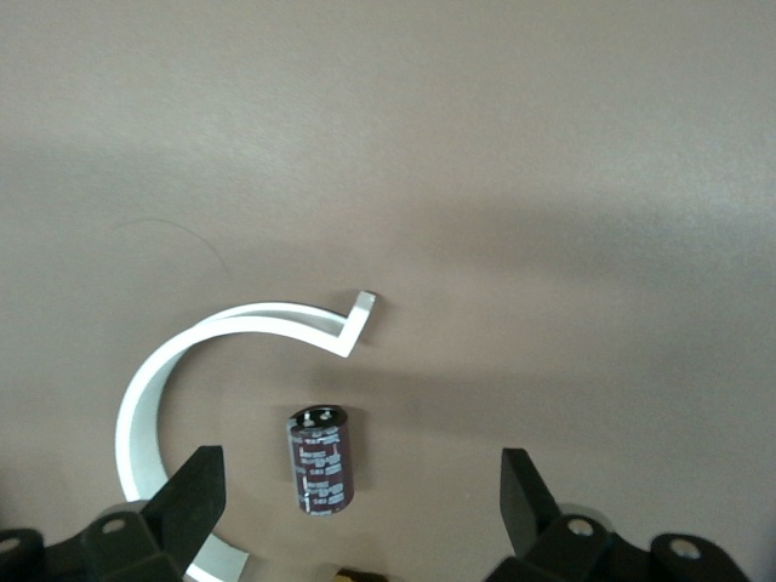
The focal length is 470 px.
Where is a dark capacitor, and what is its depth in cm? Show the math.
Position in the image: (323, 461)
Opposite edges: (315, 405), (325, 514)
Size in the image = sqrt((325 - 315)**2 + (514 - 405)**2) = 109 px
Physical size ~ 5.3 cm
Distance = focal length * physical size / size in the image = 470 * 5.3 / 109 = 22.9 cm
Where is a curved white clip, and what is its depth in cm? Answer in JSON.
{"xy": [142, 418], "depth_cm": 24.3}
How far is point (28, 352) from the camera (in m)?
0.254
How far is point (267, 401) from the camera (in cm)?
25.0
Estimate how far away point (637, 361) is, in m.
0.230
